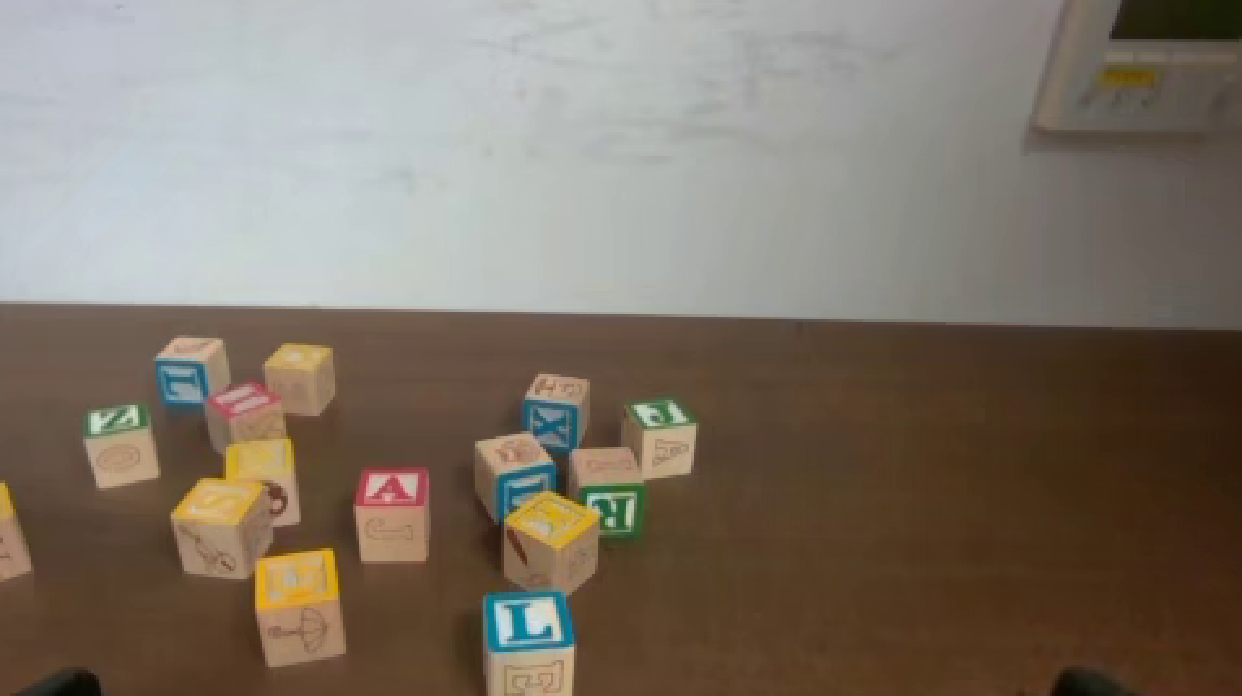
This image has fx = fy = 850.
Would a 1 centimeter slot accommodate the cube widthwise? (Y/N)
Answer: N
